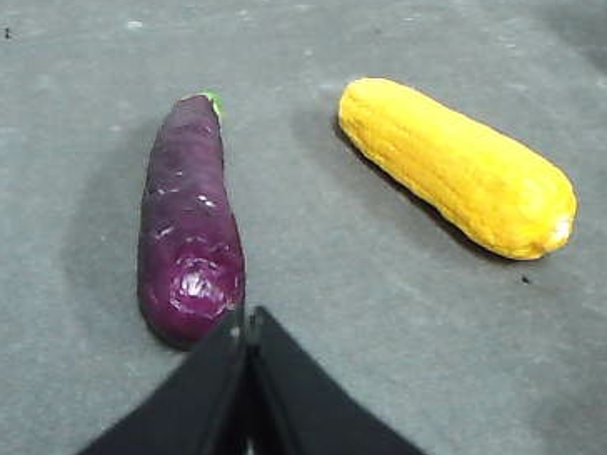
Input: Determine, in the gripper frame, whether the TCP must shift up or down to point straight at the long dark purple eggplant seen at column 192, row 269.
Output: down
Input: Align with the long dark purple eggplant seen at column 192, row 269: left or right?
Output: left
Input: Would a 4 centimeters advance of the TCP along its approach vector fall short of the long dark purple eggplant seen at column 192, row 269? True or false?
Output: true
